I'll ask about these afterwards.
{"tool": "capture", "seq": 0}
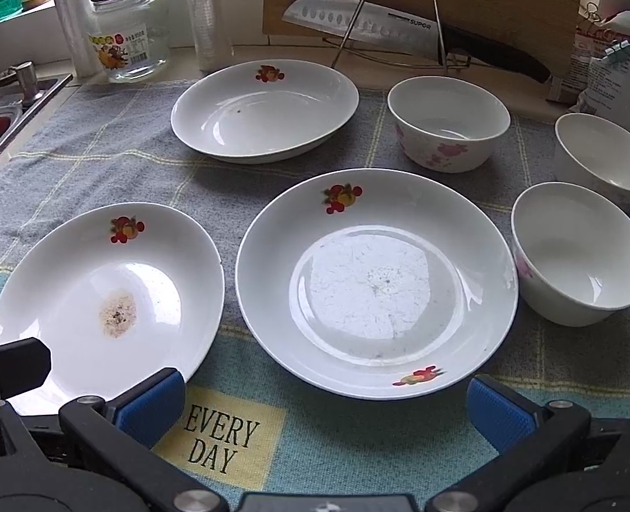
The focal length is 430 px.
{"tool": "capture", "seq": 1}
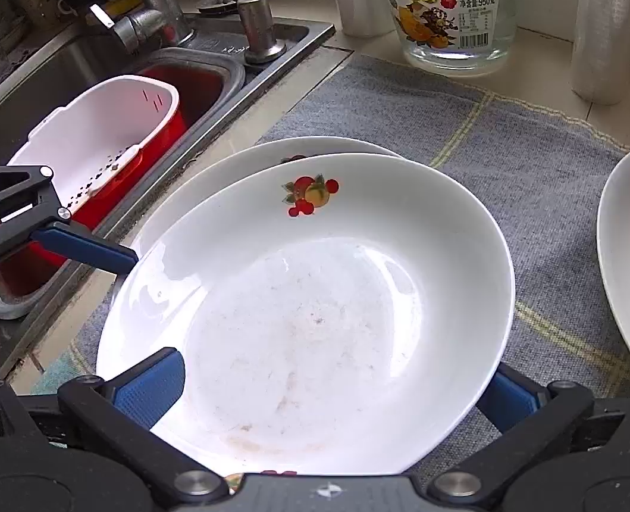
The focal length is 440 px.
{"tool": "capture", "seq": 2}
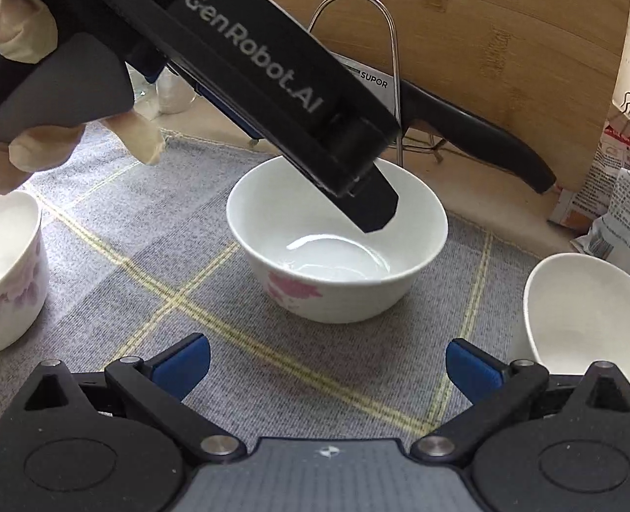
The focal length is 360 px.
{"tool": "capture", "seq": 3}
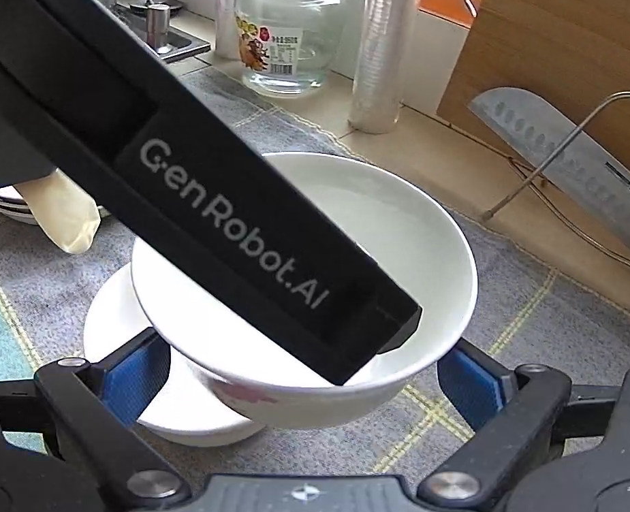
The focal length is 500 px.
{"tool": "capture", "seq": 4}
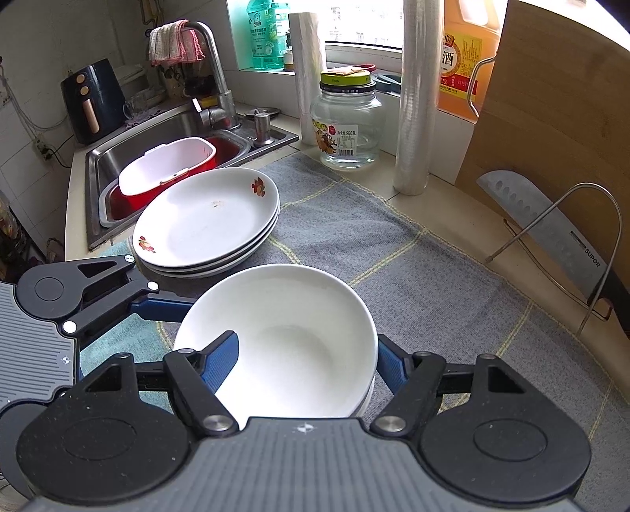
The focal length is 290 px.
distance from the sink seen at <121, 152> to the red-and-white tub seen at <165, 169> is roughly 37.0 cm
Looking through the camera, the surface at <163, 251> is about 31.2 cm away.
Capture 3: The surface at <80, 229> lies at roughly 12.5 cm from the camera.
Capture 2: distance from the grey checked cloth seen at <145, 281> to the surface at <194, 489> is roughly 17.6 cm
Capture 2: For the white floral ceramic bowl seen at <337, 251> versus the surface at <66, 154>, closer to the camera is the surface at <66, 154>.
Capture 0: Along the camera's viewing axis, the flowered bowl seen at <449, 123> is 39.5 cm out.
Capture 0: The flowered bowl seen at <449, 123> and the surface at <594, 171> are 15.6 cm apart.
